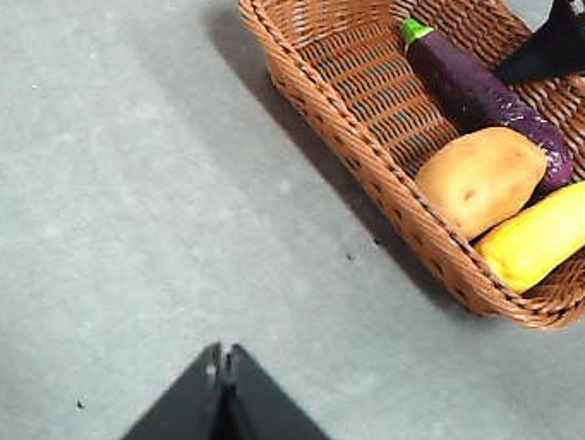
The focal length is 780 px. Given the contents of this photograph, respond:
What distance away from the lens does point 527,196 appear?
1.655 feet

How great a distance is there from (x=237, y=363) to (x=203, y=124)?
41.5cm

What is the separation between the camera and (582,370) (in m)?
0.506

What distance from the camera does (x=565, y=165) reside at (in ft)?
1.704

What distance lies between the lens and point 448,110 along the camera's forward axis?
0.571 metres

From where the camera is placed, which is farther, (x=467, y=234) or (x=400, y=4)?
(x=400, y=4)

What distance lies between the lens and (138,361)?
1.360 ft

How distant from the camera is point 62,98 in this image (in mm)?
498

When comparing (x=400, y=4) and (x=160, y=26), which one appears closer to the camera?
(x=160, y=26)

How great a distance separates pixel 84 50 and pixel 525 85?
1.011 feet

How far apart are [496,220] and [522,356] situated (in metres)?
0.086

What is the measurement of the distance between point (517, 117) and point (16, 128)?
1.066 feet

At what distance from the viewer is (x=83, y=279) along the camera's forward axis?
43.2 cm

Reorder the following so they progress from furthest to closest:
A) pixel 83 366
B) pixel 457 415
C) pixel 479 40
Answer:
1. pixel 479 40
2. pixel 457 415
3. pixel 83 366

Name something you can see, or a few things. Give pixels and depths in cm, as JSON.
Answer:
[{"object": "basket", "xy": [340, 57], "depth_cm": 58.5}, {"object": "glossy dark purple eggplant", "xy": [486, 97], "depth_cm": 54.5}, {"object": "bright yellow corn cob", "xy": [546, 234], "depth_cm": 47.5}, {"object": "tan-brown potato", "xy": [481, 179], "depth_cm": 48.2}]

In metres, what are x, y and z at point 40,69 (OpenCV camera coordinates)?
(-0.168, -0.100, 0.507)

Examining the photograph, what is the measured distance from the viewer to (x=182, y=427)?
98mm

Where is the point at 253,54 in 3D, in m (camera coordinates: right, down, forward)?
(-0.029, -0.123, 0.574)
